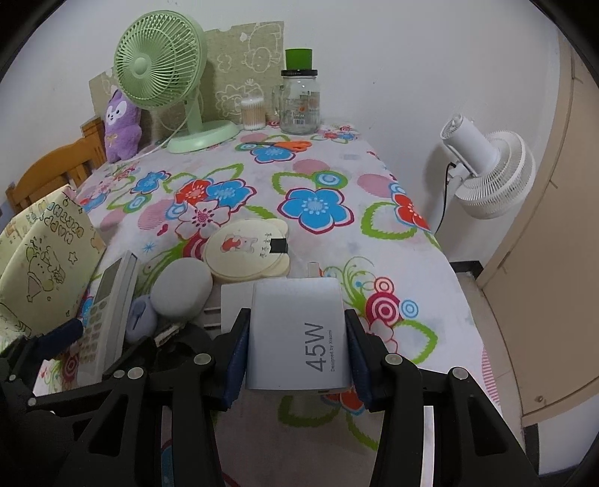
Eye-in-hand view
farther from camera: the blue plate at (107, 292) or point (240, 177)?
I don't see the blue plate anywhere in the frame.

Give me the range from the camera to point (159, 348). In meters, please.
Roughly 0.129 metres

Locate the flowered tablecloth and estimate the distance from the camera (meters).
(315, 204), 0.248 metres

